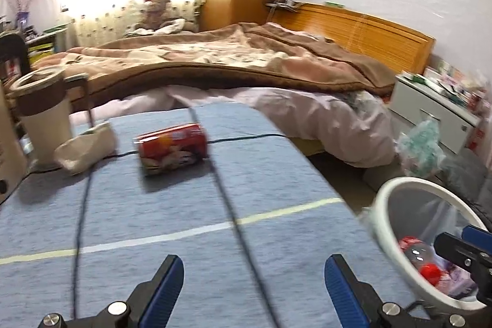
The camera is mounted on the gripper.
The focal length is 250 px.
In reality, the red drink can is 5.0 centimetres wide.
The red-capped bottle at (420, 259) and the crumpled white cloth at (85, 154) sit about 45.4 centimetres from each other.
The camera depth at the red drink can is 27.0 centimetres.
